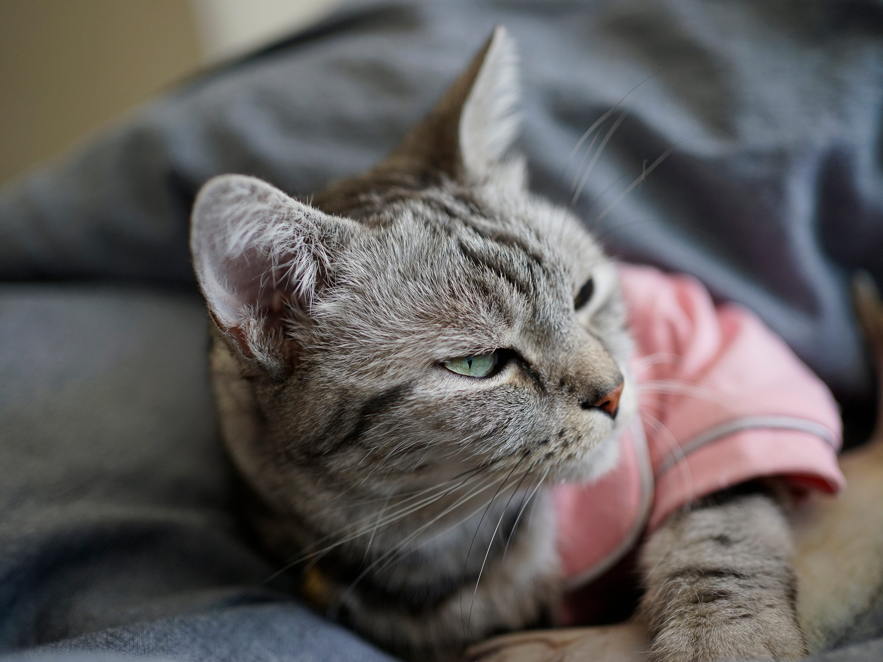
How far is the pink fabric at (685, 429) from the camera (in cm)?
37.7
